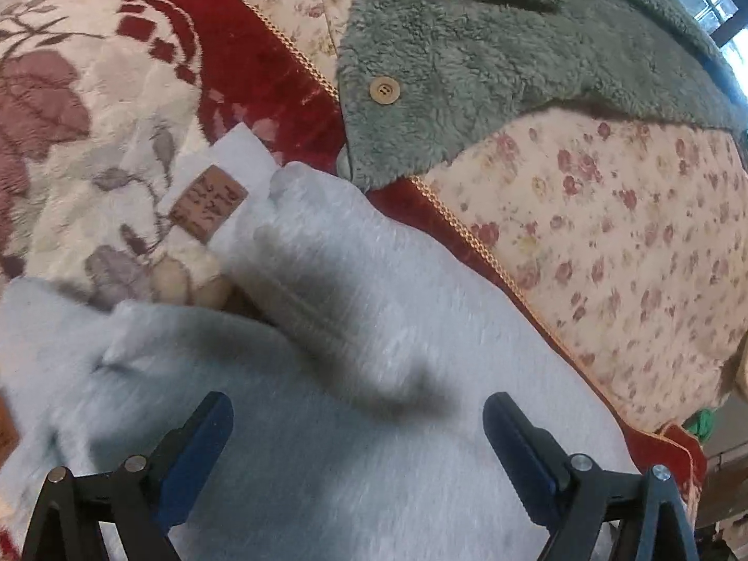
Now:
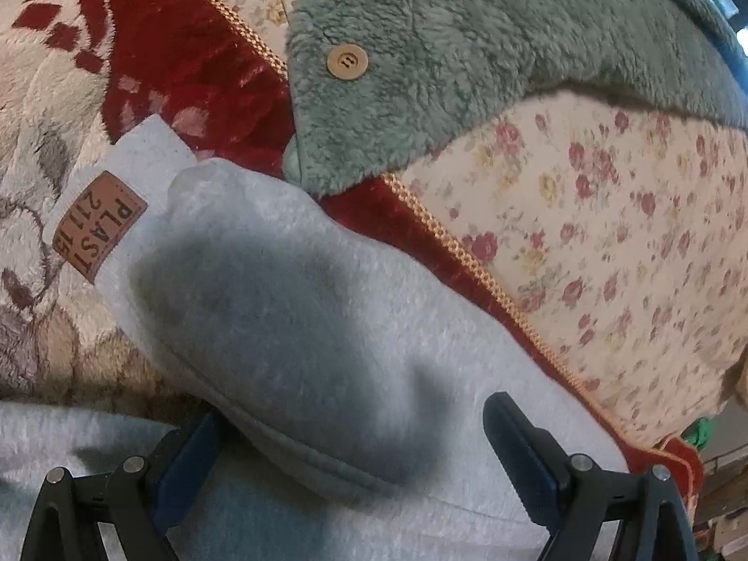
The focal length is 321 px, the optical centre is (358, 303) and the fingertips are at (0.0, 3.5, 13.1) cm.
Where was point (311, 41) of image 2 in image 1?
[357, 73]
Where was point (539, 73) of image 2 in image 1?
[529, 97]
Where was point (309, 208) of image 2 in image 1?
[363, 197]
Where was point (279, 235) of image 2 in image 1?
[342, 218]
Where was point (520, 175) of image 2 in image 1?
[516, 176]
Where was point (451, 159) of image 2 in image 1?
[462, 164]
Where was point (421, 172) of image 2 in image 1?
[439, 175]
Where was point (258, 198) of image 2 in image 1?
[327, 190]
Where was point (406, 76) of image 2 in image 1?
[427, 103]
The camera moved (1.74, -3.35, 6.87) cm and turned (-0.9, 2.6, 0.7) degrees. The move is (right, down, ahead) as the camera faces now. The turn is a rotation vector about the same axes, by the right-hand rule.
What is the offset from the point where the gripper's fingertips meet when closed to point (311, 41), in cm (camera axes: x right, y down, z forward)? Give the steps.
Same point in image 1: (357, 73)
Lens distortion: too large to triangulate
Depth by eye ≈ 15.8 cm
Right of the camera ≈ -3.1 cm
Down from the camera ≈ -17.3 cm
From the fingertips = (right, down, depth) - fingertips = (-3.1, -17.3, 15.8) - (0.0, 3.5, 13.1) = (-3.1, -20.8, 2.7) cm
Between the fingers? no
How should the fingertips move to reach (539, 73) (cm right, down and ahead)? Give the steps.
Same point in image 1: (529, 97)
Lens distortion: noticeable, but triangulation still works here
Without the rotation = (529, 97) rotated by (0.9, -2.6, -0.7) degrees = (510, 93)
Parallax in x = 510 - 539 = -29 px
Pixels from centre = 510 - 358 = 152 px
Depth = (focal length * move right - pixels from centre * move ahead) / parallax = (321 * 1.74 - 152 * 6.87) / (-29) = (558.54 - 1044.24) / (-29) = -485.7 / (-29) = 16.7 cm
Right of the camera ≈ 13.7 cm
Down from the camera ≈ -17.5 cm
From the fingertips = (right, down, depth) - fingertips = (13.7, -17.5, 16.7) - (0.0, 3.5, 13.1) = (13.7, -21.0, 3.6) cm
Between the fingers? no
